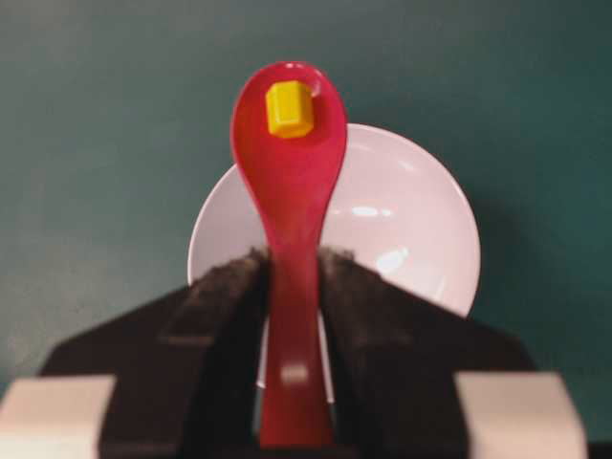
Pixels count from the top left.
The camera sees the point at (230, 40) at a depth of 453 millimeters.
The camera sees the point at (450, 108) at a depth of 402 millimeters.
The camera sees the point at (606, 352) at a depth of 335 millimeters.
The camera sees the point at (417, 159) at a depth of 331 millimeters.
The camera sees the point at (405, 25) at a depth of 431 millimeters.
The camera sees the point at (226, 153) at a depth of 421 millimeters.
